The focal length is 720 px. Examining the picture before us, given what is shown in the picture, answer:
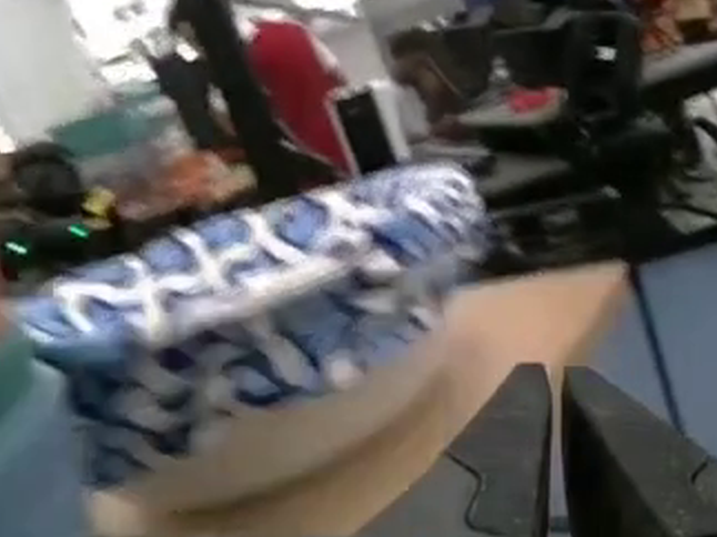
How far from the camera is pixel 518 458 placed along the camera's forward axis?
0.07 m

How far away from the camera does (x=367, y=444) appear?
0.683ft

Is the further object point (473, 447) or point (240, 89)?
point (240, 89)

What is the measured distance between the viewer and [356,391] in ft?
0.65

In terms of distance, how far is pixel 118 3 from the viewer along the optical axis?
11.027ft

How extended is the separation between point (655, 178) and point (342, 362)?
2.074 ft

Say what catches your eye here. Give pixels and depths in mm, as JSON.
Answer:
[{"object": "patterned bowl", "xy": [247, 322], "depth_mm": 192}]

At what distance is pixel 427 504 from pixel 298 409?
0.14 m

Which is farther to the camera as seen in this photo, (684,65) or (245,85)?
(684,65)

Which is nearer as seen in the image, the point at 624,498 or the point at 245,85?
the point at 624,498

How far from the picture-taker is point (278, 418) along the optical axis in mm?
196

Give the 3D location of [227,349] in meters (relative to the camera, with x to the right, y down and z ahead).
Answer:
(-0.033, 0.021, 0.192)

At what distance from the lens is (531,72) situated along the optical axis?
55.9 centimetres

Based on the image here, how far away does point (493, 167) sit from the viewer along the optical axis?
1.28m

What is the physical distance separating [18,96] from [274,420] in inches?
108.42

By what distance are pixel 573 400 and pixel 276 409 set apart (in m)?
0.12

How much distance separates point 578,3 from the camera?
1.896ft

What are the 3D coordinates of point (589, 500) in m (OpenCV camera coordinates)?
(0.027, 0.027, 0.078)
